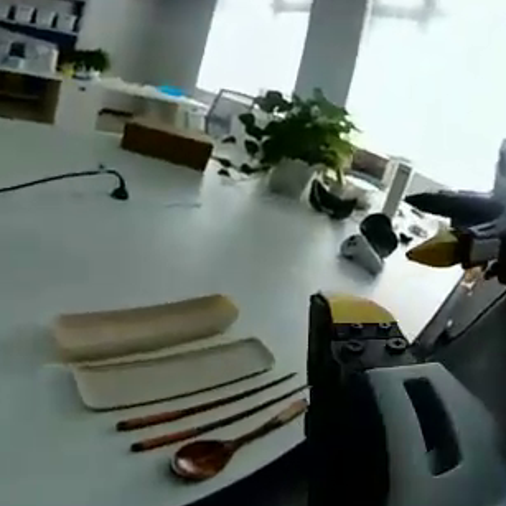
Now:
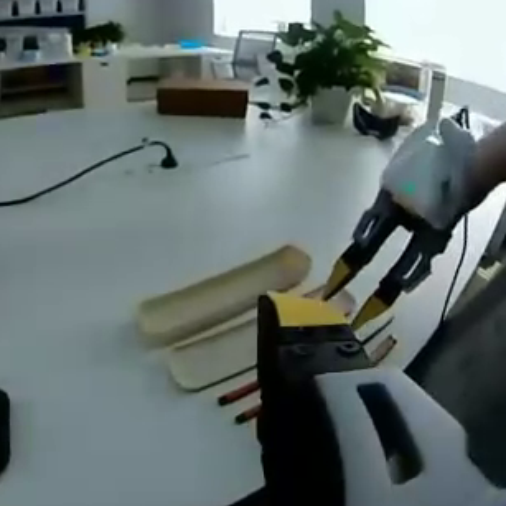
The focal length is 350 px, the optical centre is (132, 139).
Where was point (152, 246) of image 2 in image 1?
[84, 267]
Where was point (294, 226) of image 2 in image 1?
[227, 280]
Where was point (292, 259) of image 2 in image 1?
[221, 308]
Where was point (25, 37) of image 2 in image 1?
[14, 42]
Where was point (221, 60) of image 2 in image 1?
[196, 112]
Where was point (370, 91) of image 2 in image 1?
[332, 171]
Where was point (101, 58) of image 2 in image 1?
[81, 82]
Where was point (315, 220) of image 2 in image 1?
[250, 278]
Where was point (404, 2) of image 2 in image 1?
[388, 94]
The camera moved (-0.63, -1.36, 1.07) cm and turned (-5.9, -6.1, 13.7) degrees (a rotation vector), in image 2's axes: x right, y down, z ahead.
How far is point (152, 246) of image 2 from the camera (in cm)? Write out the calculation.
Match in image 1: (84, 267)
Lens distortion: too large to triangulate
Estimated depth ≈ 48.3 cm
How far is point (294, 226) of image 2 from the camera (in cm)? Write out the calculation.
Match in image 1: (227, 280)
Lens distortion: too large to triangulate
Estimated depth ≈ 49.6 cm
